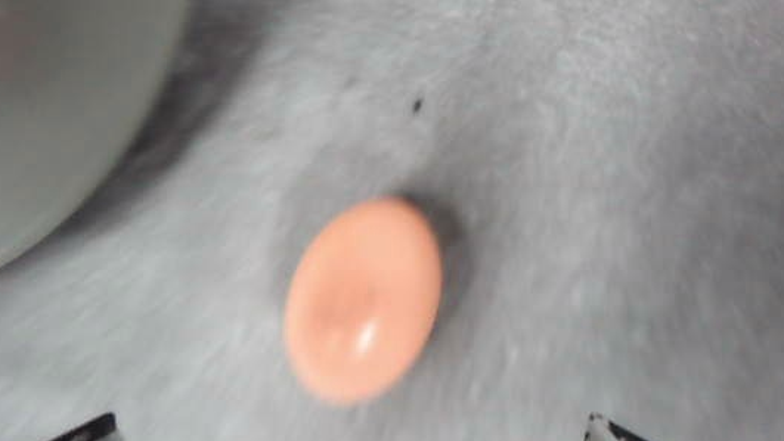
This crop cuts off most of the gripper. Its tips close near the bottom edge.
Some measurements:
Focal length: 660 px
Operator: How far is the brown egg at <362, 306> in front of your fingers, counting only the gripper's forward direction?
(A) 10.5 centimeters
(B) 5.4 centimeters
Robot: (B) 5.4 centimeters
